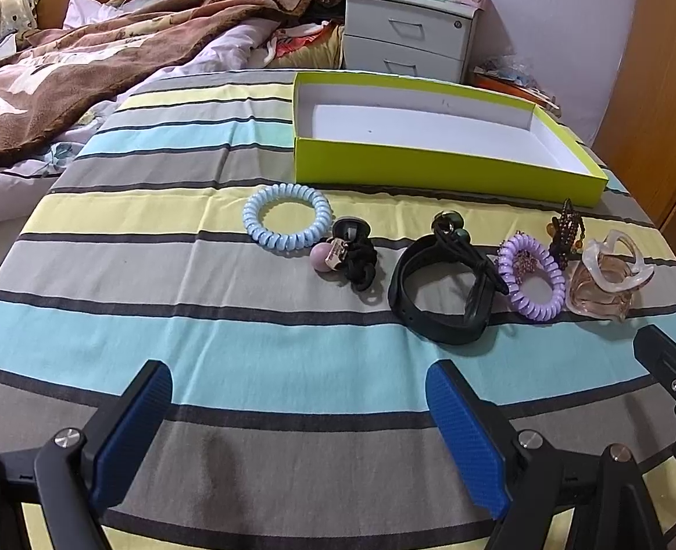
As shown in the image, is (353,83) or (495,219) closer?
(495,219)

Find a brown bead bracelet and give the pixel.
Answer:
[565, 230]

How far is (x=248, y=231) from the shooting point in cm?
19.7

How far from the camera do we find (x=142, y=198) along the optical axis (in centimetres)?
21.4

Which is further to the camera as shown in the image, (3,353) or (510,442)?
(3,353)

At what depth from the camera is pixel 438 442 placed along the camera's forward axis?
13.4 cm

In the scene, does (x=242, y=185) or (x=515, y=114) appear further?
(x=515, y=114)

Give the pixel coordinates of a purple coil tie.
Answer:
(532, 282)

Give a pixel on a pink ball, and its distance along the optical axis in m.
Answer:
[349,256], 0.182 m

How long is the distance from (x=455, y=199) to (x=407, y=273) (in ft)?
0.314

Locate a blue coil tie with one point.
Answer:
(286,225)

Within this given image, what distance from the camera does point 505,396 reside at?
15.1cm

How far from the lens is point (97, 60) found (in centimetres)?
64.7

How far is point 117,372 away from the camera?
0.136 meters

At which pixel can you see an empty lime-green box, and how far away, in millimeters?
(419, 163), 229 millimeters

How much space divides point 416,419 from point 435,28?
107.0cm

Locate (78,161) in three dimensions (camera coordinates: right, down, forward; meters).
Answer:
(-0.226, -0.100, 0.242)

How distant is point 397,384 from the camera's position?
5.95 inches

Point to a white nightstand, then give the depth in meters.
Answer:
[410, 29], 0.867 meters

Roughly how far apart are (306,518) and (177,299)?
120 millimetres

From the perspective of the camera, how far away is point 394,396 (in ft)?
0.481

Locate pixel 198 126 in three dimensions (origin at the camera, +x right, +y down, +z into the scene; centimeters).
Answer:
(-12.4, -13.5, 28.7)

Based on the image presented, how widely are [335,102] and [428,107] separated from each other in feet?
0.328
